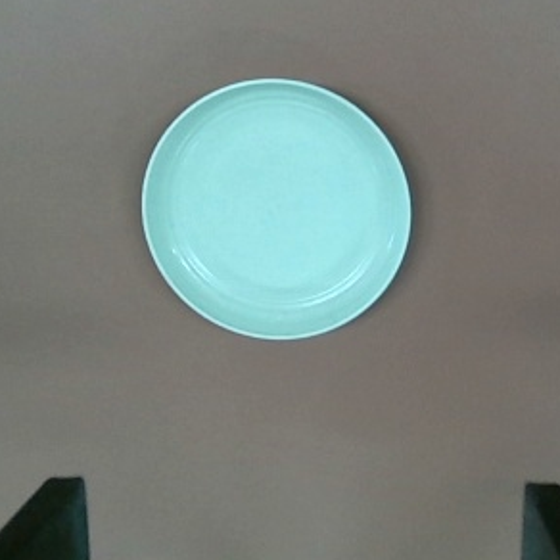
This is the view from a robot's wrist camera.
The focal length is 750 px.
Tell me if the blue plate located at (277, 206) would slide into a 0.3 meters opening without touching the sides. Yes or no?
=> yes
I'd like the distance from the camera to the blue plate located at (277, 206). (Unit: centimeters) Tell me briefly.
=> The distance between the lens and the blue plate located at (277, 206) is 56.8 centimeters.
